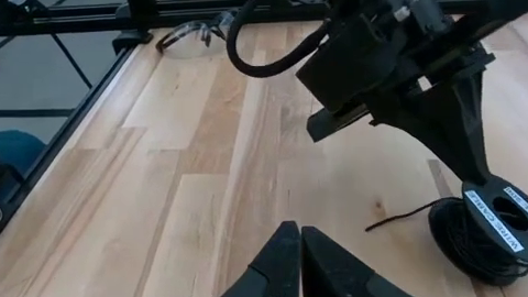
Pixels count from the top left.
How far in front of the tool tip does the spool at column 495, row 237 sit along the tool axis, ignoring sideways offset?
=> 3.4 inches.
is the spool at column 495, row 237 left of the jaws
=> No.
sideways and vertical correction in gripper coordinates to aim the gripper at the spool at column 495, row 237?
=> 4.9 inches right; 2.0 inches down.
